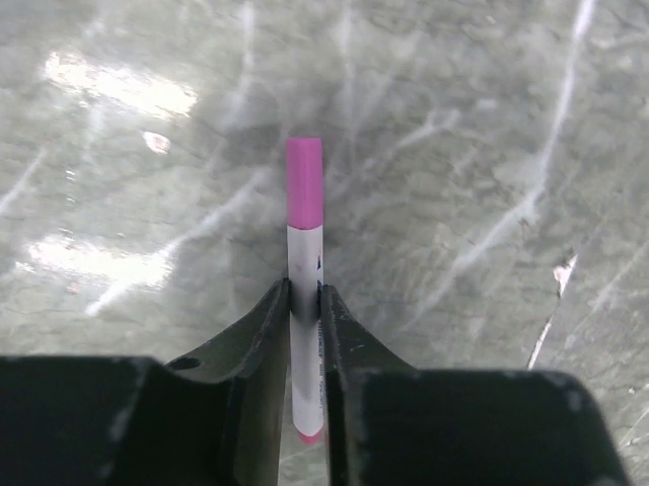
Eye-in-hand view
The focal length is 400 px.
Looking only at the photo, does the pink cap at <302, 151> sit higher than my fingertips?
yes
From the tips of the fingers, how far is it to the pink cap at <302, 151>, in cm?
5.3
